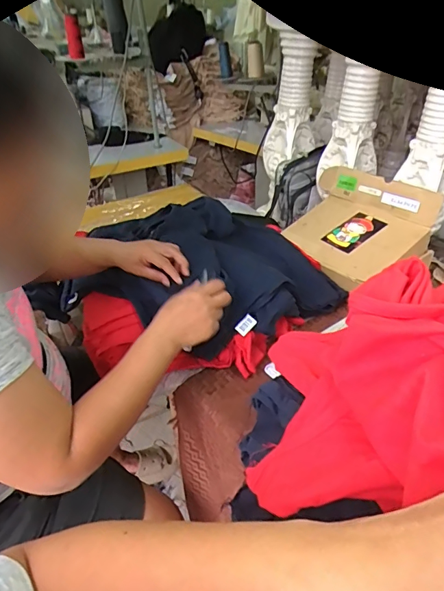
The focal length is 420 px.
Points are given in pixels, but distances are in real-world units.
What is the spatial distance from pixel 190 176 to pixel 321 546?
183.3 cm

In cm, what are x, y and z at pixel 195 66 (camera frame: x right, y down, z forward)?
(-11.2, -97.3, 177.0)

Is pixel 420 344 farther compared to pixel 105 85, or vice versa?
pixel 105 85

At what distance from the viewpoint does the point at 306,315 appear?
32.40 inches

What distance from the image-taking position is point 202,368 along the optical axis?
706 mm

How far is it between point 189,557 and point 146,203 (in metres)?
1.230

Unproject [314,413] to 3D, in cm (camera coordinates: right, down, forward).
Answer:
(8.6, 11.1, 39.1)

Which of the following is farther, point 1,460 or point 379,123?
point 379,123

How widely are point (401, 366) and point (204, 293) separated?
31.6cm

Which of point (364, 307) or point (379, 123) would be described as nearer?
point (364, 307)

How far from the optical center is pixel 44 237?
907 millimetres

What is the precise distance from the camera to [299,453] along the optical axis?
14.52 inches

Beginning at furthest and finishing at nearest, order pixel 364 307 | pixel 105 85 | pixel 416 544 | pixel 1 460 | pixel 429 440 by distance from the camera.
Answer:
pixel 105 85 > pixel 1 460 > pixel 364 307 > pixel 429 440 > pixel 416 544

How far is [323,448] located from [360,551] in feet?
0.554

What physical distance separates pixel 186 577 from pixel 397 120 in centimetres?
150.7

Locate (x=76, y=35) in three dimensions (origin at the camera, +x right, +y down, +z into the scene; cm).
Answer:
(-40.2, -71.8, 115.5)

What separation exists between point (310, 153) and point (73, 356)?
792mm

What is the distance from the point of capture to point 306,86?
1071mm

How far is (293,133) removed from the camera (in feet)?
3.683

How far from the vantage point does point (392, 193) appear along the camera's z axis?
913mm

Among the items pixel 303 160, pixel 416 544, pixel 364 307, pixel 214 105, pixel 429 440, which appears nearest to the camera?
pixel 416 544

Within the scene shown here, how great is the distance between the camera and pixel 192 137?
1782 mm

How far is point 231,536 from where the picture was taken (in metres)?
0.234
